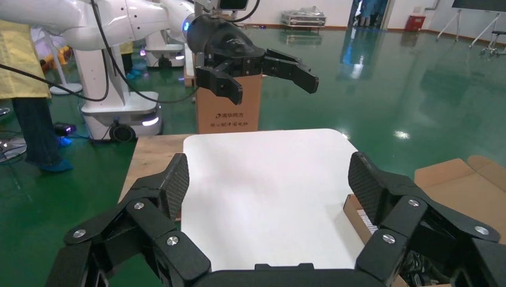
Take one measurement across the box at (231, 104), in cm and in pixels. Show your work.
Physical span ≈ 44.9 cm
Endpoints: (196, 106), (259, 103)
Span in the image = sqrt((259 - 196)^2 + (106 - 103)^2) = 63 px
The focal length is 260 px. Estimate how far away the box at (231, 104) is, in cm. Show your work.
Distance from the camera = focal length * physical span / span in the image = 260 * 44.9 / 63 = 185.3 cm
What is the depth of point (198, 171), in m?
0.782
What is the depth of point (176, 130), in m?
3.001
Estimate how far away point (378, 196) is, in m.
0.116
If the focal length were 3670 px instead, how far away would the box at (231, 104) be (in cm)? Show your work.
Distance from the camera = focal length * physical span / span in the image = 3670 * 44.9 / 63 = 2615.6 cm
